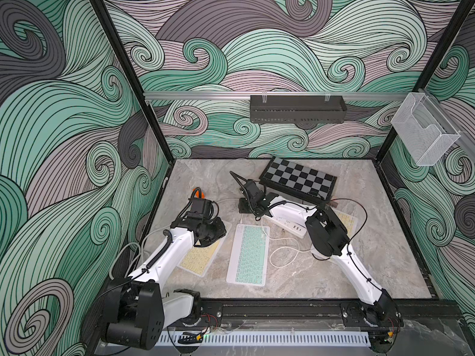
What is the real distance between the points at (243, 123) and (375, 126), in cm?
67.2
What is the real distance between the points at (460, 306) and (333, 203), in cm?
55.3
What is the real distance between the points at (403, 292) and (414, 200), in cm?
41.1
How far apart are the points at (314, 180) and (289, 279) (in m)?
0.48
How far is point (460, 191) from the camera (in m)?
0.77
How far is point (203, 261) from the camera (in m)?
0.87
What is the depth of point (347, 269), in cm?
63.6
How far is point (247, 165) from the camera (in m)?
1.22
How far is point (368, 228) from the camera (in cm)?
96.9
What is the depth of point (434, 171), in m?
0.89
